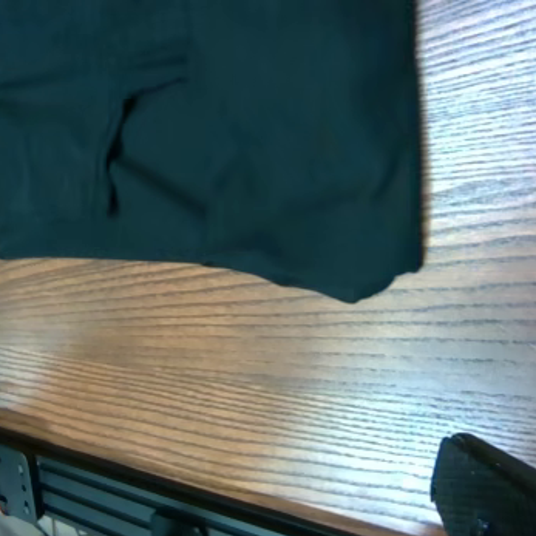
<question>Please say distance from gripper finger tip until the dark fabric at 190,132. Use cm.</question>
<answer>23.8cm.</answer>
